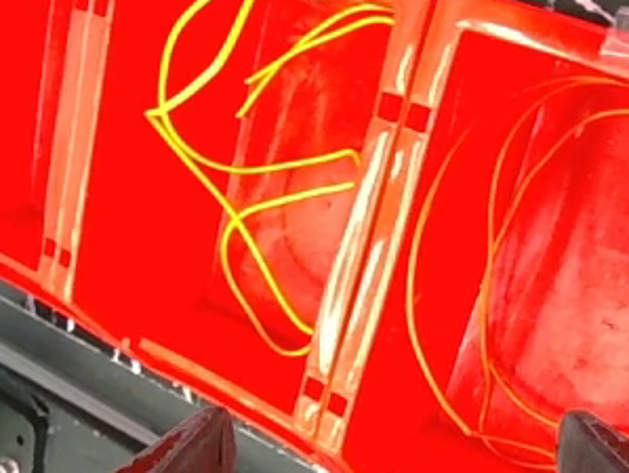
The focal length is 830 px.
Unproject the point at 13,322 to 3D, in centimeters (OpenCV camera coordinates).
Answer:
(-16.4, 4.8, 46.7)

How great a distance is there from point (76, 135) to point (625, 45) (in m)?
0.186

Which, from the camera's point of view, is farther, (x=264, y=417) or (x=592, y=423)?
(x=264, y=417)

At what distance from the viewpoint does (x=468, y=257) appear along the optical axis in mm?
274

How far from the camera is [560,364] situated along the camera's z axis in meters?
0.285

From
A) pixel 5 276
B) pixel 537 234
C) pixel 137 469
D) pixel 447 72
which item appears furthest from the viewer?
pixel 5 276

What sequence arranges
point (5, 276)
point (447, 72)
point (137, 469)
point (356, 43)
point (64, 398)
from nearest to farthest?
point (137, 469) < point (447, 72) < point (356, 43) < point (5, 276) < point (64, 398)

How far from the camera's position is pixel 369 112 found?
0.318 meters

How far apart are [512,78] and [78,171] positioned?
15.0 centimetres

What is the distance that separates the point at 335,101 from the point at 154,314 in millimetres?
114

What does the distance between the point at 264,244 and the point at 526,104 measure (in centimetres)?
13.2

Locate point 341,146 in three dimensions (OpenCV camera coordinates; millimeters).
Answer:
(11, -35, 326)

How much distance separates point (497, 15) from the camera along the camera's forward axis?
8.16 inches

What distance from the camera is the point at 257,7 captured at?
32.5cm

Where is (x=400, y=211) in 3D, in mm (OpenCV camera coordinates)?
(24, -7, 228)

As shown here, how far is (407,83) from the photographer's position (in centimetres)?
22.2

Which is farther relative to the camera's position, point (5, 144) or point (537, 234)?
point (5, 144)

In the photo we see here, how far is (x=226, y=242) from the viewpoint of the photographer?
350 mm

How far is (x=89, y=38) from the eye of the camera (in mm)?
286

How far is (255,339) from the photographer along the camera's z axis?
349 millimetres

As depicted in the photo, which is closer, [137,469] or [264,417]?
[137,469]

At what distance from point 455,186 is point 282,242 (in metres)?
0.120

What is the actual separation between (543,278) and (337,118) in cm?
10.2
